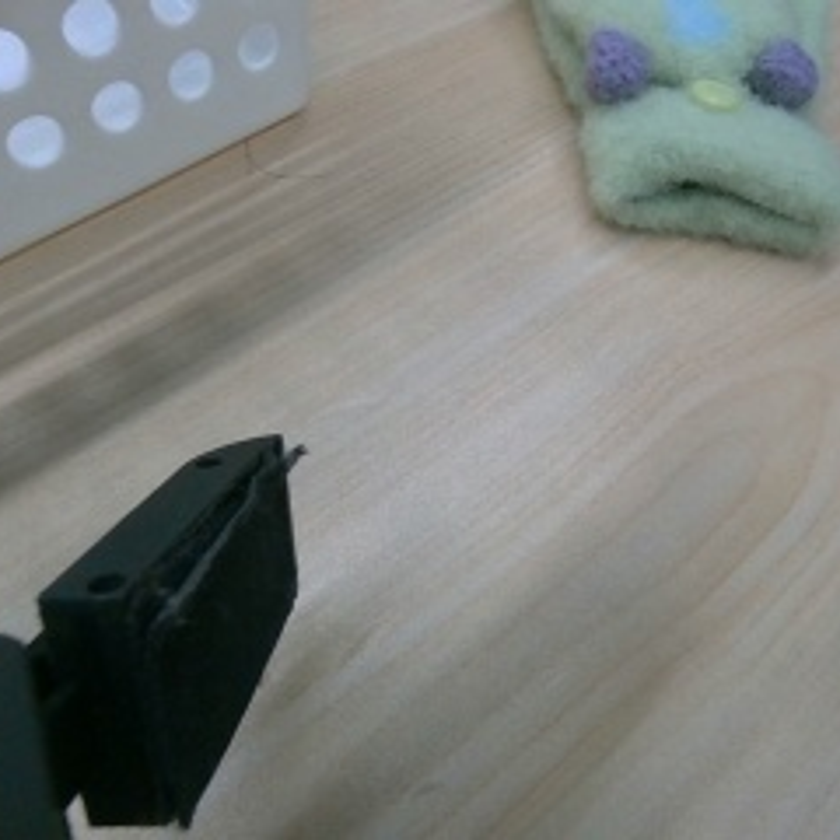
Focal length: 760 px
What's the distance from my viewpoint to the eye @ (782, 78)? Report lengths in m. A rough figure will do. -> Maybe 0.18 m.
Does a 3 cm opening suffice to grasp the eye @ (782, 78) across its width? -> yes
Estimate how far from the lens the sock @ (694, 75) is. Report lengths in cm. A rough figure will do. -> 17 cm.
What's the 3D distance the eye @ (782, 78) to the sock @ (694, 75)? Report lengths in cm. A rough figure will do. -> My estimate is 2 cm.
